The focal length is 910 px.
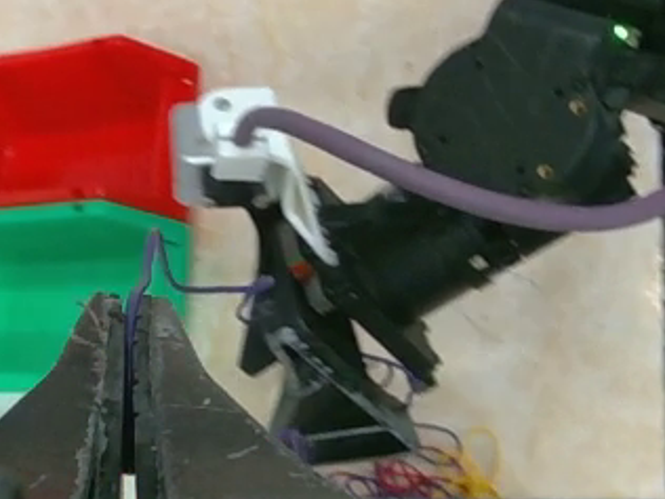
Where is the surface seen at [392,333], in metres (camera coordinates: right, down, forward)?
(0.023, 0.035, 0.394)

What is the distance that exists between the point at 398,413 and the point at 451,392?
0.151 metres

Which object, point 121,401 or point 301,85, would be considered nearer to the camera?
point 121,401

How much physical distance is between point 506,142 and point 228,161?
0.322 ft

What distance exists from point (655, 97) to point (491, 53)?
0.079 meters

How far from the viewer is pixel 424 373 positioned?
1.363 feet

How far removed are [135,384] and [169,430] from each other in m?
0.016

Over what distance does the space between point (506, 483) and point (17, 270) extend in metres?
0.355

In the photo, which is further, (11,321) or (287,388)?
(11,321)

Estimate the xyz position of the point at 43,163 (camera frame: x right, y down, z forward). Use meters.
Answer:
(-0.221, -0.066, 0.670)

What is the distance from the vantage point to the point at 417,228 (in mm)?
376

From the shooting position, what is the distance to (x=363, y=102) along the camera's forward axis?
633 millimetres

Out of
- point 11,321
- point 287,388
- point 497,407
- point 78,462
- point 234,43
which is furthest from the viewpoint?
point 234,43

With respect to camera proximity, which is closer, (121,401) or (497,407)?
(121,401)

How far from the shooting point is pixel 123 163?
65.5 cm

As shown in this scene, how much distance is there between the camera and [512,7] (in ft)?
1.022

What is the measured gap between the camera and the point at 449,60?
12.51 inches

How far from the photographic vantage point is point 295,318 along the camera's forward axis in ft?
1.198

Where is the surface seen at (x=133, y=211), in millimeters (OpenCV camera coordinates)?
(-127, -24, 569)

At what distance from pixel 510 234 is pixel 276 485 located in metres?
0.305

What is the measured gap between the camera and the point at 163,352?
0.112 metres

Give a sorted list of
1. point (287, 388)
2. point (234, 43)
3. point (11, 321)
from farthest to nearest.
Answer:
point (234, 43), point (11, 321), point (287, 388)

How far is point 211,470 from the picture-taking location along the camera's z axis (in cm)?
7.9
